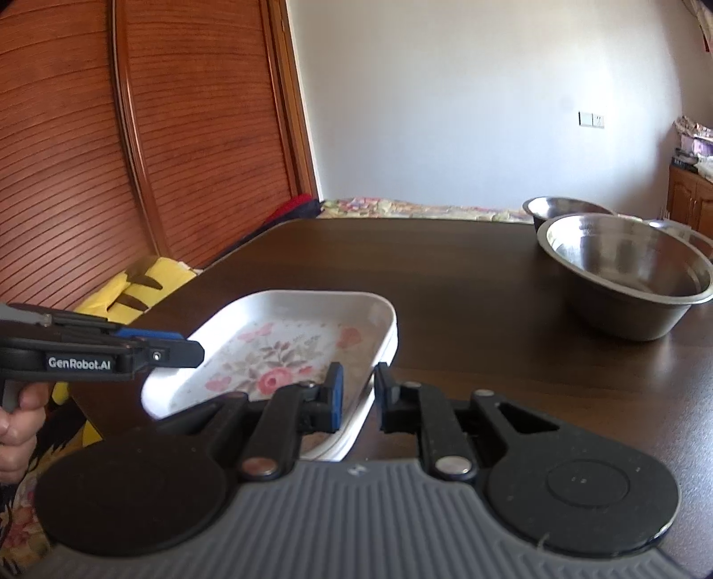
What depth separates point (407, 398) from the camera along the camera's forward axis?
96 mm

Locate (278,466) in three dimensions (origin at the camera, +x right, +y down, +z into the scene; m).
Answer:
(-0.016, 0.033, 0.056)

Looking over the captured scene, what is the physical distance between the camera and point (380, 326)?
188 mm

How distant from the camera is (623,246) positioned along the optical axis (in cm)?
24.1

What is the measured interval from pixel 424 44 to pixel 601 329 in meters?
2.101

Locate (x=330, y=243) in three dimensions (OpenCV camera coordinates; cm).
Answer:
(-4.0, -6.8, 44.7)

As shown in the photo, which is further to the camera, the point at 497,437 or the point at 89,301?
the point at 89,301

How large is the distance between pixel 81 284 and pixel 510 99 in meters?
2.178

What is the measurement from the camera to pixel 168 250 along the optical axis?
850 mm

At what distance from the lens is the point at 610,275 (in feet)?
0.845

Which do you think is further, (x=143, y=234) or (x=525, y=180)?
(x=525, y=180)

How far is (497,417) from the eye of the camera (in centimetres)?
7.4

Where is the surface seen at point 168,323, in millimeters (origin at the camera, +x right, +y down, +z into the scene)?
(-214, 32, 323)

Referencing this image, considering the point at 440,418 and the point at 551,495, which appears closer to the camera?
the point at 551,495

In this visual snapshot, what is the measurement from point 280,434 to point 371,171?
229.5cm

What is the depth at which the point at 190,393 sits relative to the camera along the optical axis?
0.561ft

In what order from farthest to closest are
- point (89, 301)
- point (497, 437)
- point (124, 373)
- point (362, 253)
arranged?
point (89, 301)
point (362, 253)
point (124, 373)
point (497, 437)

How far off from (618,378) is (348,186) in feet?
7.629

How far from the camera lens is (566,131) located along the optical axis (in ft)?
4.942

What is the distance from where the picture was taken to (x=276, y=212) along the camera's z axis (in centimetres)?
126.1

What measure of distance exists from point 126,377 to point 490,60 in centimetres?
215.5

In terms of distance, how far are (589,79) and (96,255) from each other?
2.411m

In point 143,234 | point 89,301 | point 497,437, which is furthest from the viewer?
point 143,234
